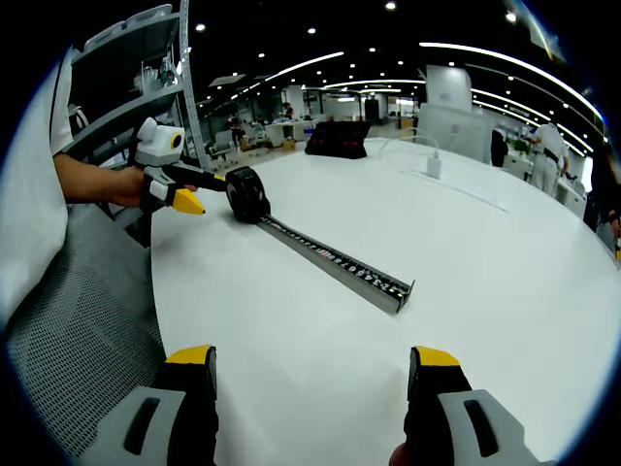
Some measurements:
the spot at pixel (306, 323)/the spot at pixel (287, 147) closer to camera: the spot at pixel (306, 323)
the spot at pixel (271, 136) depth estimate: 4295 millimetres
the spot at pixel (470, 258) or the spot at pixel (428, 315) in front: the spot at pixel (428, 315)
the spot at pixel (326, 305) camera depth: 174 millimetres
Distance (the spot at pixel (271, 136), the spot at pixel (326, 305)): 5000 millimetres
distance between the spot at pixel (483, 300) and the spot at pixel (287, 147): 4629 millimetres
